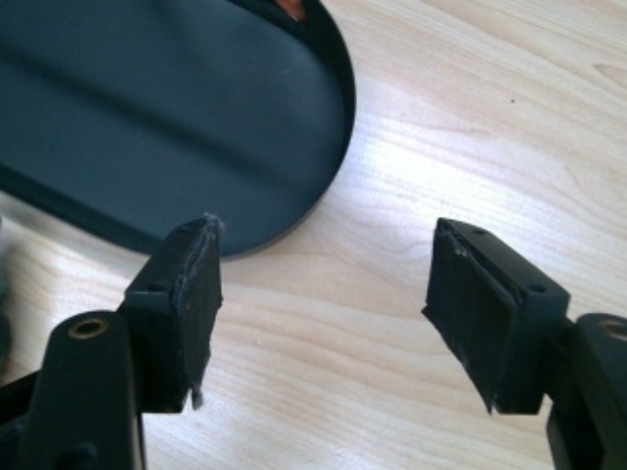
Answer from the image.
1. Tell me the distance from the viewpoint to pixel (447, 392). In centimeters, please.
roughly 21.4 centimeters
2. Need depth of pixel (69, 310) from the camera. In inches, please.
roughly 8.1 inches
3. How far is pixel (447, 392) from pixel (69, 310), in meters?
roughly 0.193 meters
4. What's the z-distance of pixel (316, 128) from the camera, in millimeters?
roughly 223 millimeters
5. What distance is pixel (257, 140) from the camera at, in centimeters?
roughly 22.0 centimeters
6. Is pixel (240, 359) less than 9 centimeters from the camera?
no
